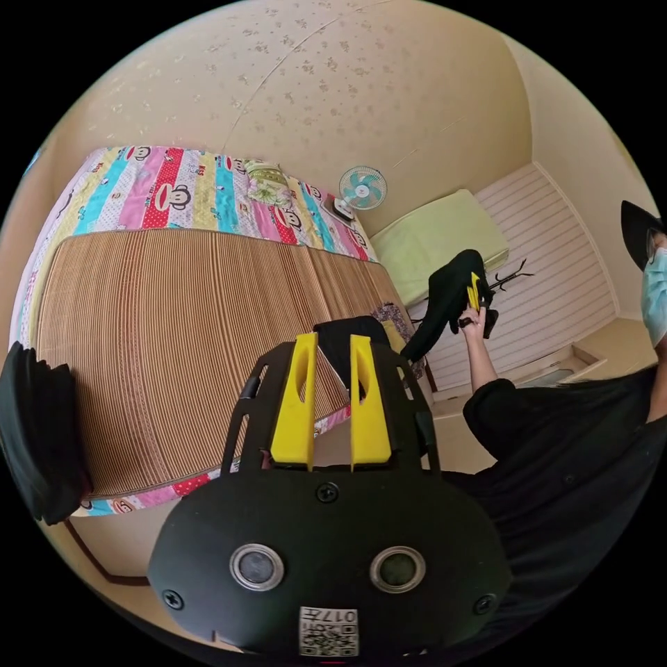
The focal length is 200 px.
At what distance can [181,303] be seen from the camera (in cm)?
48.4

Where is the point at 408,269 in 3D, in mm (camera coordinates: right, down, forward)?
(806, -768, 2008)

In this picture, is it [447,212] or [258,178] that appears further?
[447,212]

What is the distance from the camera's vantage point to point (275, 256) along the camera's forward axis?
814 millimetres

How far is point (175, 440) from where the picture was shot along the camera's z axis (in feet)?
1.174

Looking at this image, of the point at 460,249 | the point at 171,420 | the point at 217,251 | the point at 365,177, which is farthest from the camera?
the point at 460,249

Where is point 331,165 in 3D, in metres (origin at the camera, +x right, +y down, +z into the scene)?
(-0.029, -1.303, 1.119)

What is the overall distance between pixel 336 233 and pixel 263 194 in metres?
0.555

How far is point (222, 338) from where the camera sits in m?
0.548

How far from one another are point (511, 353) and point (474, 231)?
55.84 inches

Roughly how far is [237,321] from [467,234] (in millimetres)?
2183

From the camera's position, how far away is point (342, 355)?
29.70 inches

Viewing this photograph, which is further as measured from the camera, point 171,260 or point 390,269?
point 390,269

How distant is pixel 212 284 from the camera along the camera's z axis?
57.4cm

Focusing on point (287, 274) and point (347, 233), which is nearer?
point (287, 274)

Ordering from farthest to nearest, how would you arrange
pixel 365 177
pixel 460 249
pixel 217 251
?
1. pixel 460 249
2. pixel 365 177
3. pixel 217 251

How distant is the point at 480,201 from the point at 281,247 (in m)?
2.376

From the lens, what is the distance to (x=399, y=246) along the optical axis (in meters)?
2.013

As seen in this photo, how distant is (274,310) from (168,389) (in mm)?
457

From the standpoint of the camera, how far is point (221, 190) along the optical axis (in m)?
0.705

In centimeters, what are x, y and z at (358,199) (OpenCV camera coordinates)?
(17.1, -105.6, 125.8)

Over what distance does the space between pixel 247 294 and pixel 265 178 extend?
0.806 m

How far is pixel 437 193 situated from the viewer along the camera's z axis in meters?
1.571
